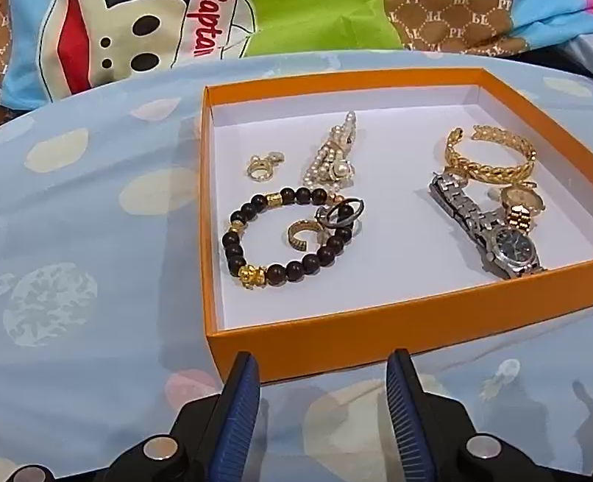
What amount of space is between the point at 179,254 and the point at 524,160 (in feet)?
0.70

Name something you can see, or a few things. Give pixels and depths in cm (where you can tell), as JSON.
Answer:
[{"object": "dark dial", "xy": [519, 252], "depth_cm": 18.3}, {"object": "smaller gold watch", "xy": [522, 201], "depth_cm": 20.4}, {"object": "woven gold cuff bangle", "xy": [490, 155]}, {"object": "gold open ring", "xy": [302, 235]}, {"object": "pearl-and-gold strand", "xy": [336, 153]}, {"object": "dark metal ring", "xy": [342, 211]}]

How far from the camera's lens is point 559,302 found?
6.20 inches

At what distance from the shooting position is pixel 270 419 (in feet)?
0.47

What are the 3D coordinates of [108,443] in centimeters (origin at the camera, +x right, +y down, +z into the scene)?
(-6.7, 7.0, 13.8)

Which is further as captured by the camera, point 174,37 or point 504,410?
point 174,37

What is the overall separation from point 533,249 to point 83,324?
0.20 m

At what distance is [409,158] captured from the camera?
262 millimetres

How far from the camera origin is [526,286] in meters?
0.14

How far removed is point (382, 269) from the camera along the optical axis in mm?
195

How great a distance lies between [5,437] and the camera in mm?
136

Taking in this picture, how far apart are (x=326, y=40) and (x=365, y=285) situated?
0.935 feet

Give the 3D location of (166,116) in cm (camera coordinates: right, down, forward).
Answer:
(-9.5, -9.0, 31.1)

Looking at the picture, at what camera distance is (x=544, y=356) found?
15.1 centimetres

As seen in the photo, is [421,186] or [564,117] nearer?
[421,186]

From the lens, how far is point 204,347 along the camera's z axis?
169 mm

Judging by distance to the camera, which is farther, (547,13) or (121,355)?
(547,13)

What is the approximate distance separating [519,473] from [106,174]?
0.26 meters
